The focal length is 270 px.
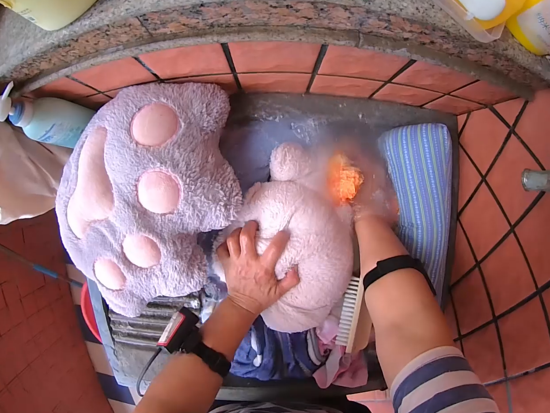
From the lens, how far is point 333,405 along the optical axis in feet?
1.617

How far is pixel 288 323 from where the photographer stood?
40.1cm

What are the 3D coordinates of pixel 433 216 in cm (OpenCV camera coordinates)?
(24.4, 1.2, 36.8)

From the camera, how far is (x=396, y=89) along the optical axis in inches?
13.75

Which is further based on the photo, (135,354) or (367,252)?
(135,354)

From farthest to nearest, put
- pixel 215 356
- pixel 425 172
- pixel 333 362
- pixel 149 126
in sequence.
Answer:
pixel 333 362
pixel 425 172
pixel 215 356
pixel 149 126

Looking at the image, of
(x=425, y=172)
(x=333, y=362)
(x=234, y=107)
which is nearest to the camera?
(x=425, y=172)

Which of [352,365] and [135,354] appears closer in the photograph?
[135,354]

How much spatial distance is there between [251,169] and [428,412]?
378mm

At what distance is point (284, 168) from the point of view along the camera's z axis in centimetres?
38.2

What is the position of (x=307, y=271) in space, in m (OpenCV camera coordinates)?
(0.047, 0.095, 0.386)

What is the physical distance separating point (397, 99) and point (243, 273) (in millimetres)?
374

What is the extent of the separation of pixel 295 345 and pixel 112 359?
39.2cm

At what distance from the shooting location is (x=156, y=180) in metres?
0.297

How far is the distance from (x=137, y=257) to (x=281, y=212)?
8.33 inches

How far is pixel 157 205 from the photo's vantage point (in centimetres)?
31.3

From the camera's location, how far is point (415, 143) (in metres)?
0.361

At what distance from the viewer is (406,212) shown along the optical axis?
39.9 centimetres

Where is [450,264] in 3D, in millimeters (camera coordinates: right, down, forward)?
(340, 108, 440)

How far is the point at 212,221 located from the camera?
1.135 ft

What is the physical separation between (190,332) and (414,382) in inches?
11.04

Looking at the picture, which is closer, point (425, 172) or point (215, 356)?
point (215, 356)

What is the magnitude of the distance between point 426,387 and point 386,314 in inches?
4.59
